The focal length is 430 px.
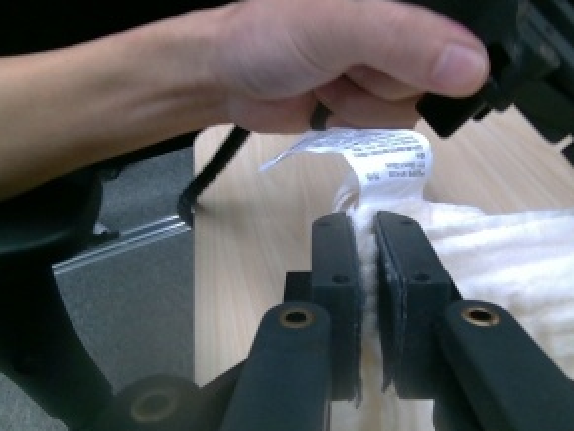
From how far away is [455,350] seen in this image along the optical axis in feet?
0.20

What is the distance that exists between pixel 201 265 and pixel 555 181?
0.23m

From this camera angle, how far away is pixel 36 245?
0.26m

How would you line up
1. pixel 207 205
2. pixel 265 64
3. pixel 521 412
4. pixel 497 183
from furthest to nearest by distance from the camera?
pixel 207 205
pixel 497 183
pixel 265 64
pixel 521 412

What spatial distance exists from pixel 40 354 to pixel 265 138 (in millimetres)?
251

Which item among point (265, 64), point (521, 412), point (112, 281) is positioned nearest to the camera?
point (521, 412)

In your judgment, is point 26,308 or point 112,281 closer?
point 26,308

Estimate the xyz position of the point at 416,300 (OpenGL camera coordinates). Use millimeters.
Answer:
(23, -15, -75)

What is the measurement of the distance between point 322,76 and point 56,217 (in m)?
0.20

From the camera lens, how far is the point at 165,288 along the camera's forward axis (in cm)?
119.7

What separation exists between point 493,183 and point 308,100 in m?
0.14

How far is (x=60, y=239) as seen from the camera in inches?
10.49

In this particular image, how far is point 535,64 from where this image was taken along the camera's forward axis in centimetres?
11.5

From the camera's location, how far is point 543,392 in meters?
0.05

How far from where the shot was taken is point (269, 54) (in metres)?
0.17

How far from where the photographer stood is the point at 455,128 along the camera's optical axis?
15.9 centimetres

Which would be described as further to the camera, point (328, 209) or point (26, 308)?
point (26, 308)

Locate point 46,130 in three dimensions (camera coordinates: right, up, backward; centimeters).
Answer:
(-12.6, 4.5, -23.9)

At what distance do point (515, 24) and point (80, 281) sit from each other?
1391 millimetres

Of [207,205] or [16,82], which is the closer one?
[16,82]

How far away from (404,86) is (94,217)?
0.21 meters

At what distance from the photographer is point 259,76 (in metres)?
0.18

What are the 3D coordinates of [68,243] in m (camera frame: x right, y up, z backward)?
(-0.130, -0.017, -0.269)
